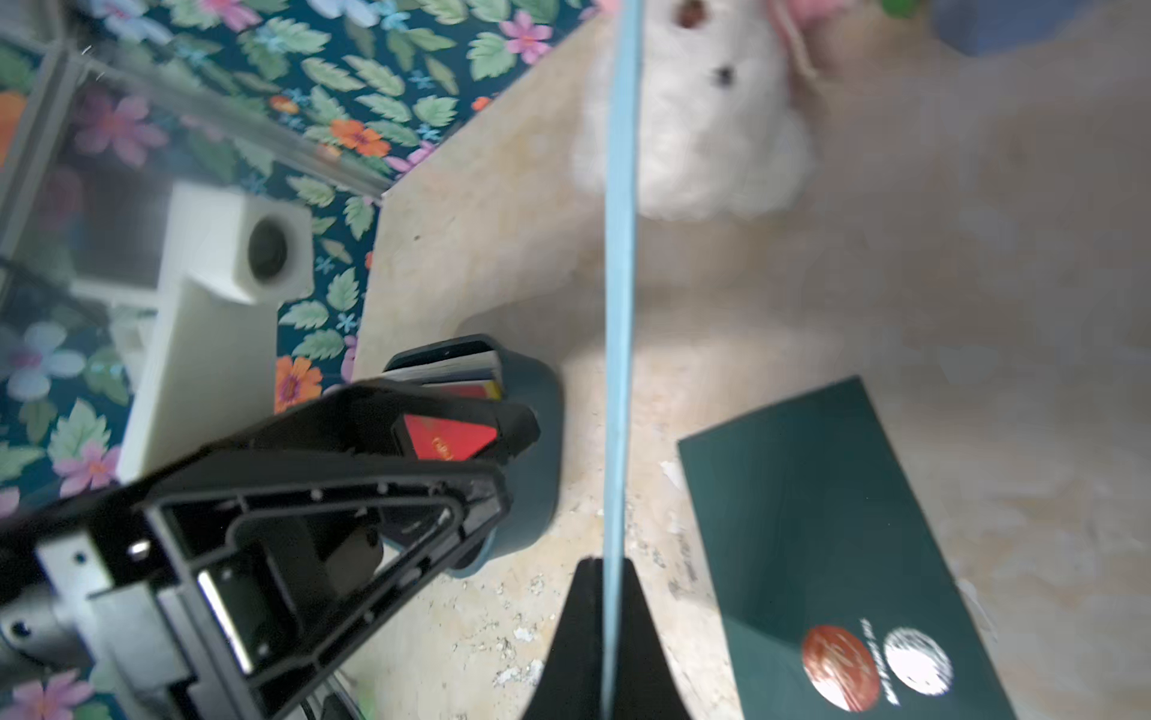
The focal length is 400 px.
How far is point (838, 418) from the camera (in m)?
0.199
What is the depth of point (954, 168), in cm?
18.6
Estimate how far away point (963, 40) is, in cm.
18.5
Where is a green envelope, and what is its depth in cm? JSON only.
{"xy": [849, 628], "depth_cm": 18.2}
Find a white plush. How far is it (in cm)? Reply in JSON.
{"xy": [725, 146], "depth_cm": 21.1}
